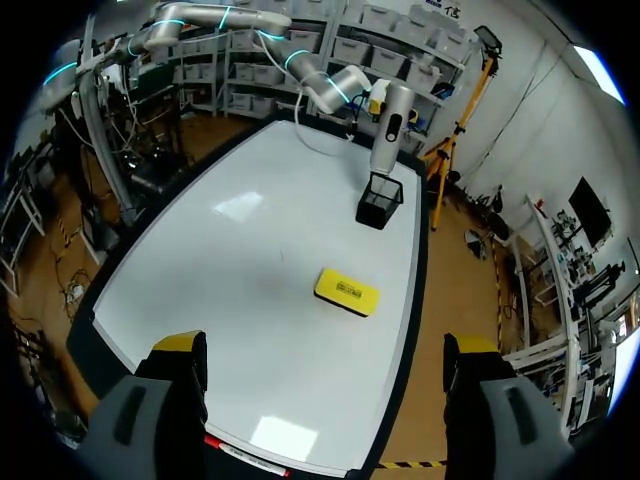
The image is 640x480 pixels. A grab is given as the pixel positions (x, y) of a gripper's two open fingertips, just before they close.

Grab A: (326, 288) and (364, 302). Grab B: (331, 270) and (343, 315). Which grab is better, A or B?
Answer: B

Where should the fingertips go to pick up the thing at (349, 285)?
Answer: [[337, 317], [353, 276]]

